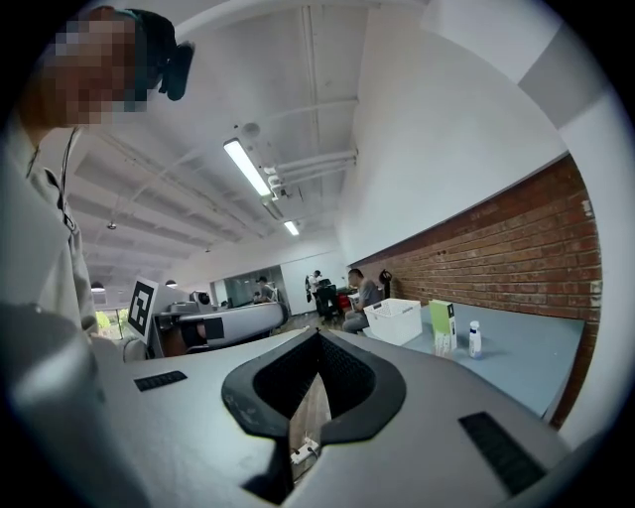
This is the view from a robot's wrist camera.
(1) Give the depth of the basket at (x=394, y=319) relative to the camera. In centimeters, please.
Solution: 75.8
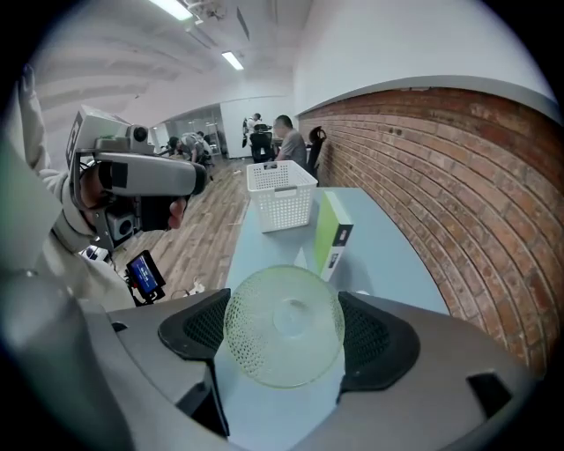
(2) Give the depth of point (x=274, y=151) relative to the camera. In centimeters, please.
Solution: 331.4
